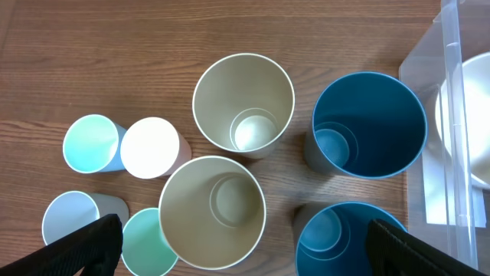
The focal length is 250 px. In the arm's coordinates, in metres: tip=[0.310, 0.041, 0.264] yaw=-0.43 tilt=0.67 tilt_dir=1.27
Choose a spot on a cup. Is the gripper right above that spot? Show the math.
Cup: pixel (243, 92)
Where the gripper would land: (264, 199)
Gap right in the picture ≈ -0.022 m
Gap up in the picture ≈ 0.131 m
Picture right, in the arm's axes = (cos(yaw), sin(yaw)) = (cos(-0.43), sin(-0.43)) = (0.909, -0.417)
Picture up, in the arm's axes = (-sin(yaw), cos(yaw)) = (0.417, 0.909)
Move = gap right × picture right + gap up × picture up = -0.022 × (0.909, -0.417) + 0.131 × (0.417, 0.909) = (0.035, 0.128) m
Goal = tip + move = (0.310, 0.041) + (0.035, 0.128) = (0.345, 0.169) m
Length of the move = √(0.035² + 0.128²) = 0.133 m
Lined up (within 0.02 m)? 0.133 ≥ 0.02, so no
